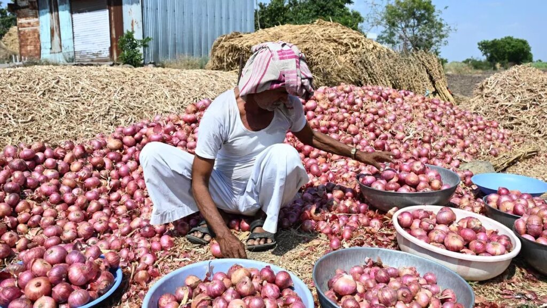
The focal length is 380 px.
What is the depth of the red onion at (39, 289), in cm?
177.3
